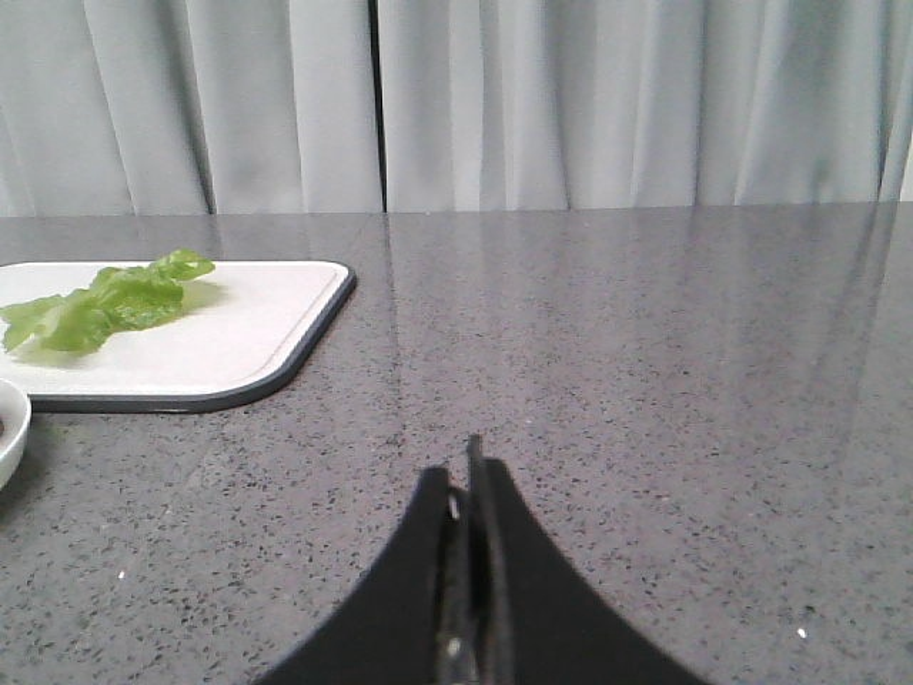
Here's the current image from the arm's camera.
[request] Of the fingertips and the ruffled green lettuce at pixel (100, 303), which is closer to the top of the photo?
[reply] The ruffled green lettuce at pixel (100, 303).
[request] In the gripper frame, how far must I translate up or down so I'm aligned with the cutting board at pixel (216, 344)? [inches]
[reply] Down by 3.5in.
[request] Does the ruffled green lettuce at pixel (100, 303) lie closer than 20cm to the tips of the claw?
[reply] Nope.
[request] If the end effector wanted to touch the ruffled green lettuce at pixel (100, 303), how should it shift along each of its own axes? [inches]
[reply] Left by 9.2in, then down by 3.0in, then forward by 13.2in.
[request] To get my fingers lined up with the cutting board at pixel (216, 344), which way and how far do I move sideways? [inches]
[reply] Left by 5.8in.
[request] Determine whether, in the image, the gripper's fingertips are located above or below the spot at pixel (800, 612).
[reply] Above.
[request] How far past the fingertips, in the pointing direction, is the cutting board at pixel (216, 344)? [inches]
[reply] 11.5in.
